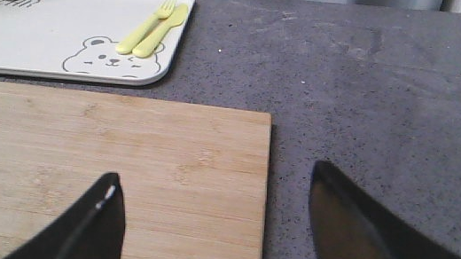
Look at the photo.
[request] How far does the cutting board at [11, 166] lie from the point of view of this shot? Tell me briefly.
[reply] Looks like 35.5 cm.
[request] How much does the wrist need to advance for the fingertips to be even with the bear drawing? Tell me briefly.
[reply] 40.1 cm more.
[request] How far do the fingertips need to slide left or right to match up with the bear drawing? Tell me briefly.
[reply] Maybe 14.4 cm left.
[request] Right or left: which way to slide the gripper toward the cutting board at [11, 166]? Answer in a sentence.
[reply] I'm going with left.
